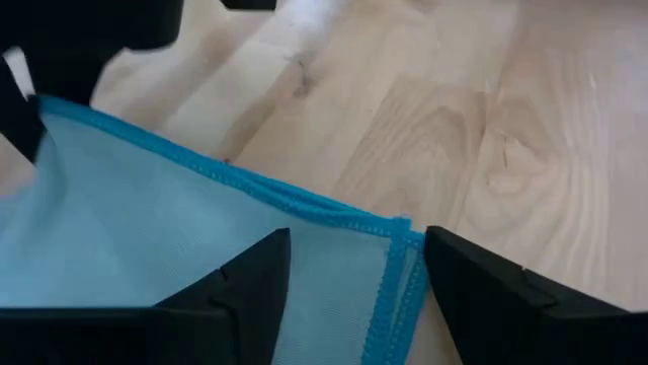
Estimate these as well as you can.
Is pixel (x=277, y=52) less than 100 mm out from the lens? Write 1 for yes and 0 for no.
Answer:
0
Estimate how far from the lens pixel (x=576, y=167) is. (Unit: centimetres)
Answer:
approx. 13.3 cm
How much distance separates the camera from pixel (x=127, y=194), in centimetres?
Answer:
approx. 13.7 cm
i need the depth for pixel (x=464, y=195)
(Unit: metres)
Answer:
approx. 0.129 m
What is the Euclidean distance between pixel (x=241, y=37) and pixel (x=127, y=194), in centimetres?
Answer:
approx. 12.8 cm
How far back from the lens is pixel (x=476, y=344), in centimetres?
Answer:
approx. 7.5 cm
